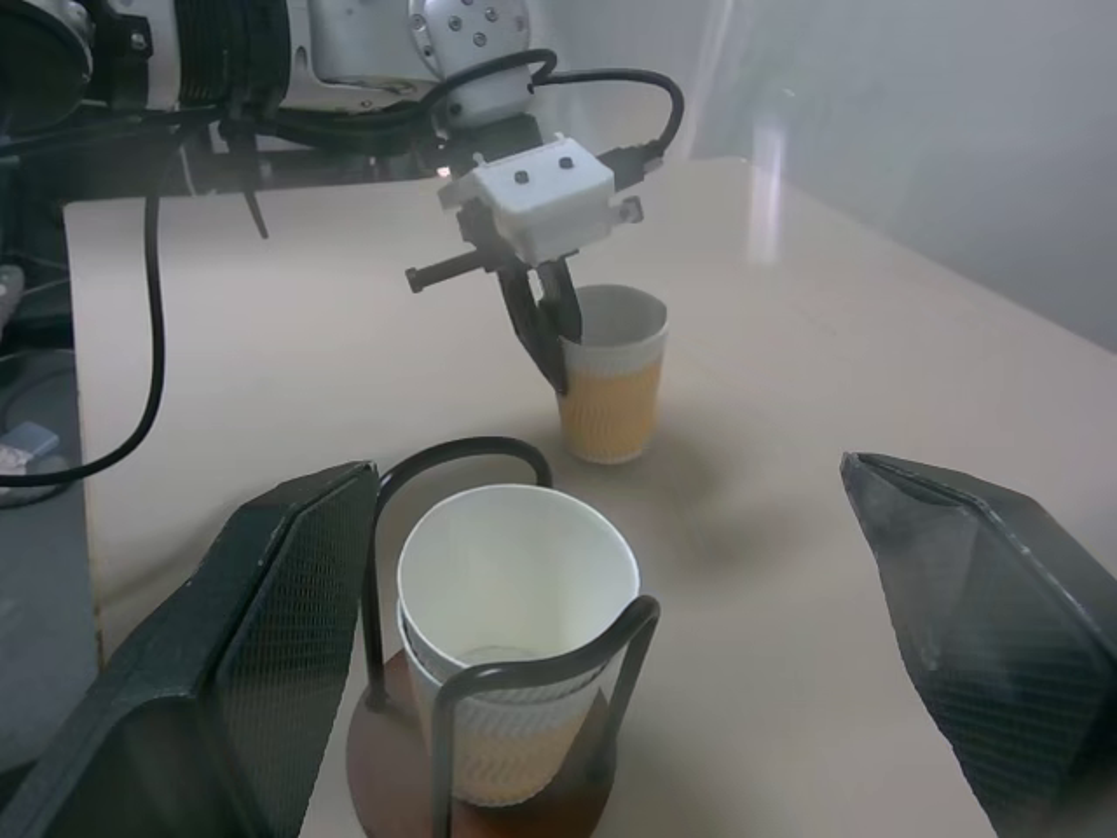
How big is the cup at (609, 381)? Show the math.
True size ≈ 10.3 cm
Edge pixels: (598, 463), (622, 287)
Apparent size = sqrt((622 - 598)^2 + (463 - 287)^2) = 178 px
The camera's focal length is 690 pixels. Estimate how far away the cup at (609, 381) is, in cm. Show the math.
Depth = focal length * true size / apparent size = 690 * 10.3 / 178 = 39.9 cm
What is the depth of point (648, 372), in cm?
37.5
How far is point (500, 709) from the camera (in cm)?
19.5
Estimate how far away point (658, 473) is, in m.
0.417
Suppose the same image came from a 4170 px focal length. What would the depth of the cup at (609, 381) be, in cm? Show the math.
Depth = focal length * true size / apparent size = 4170 * 10.3 / 178 = 241.3 cm
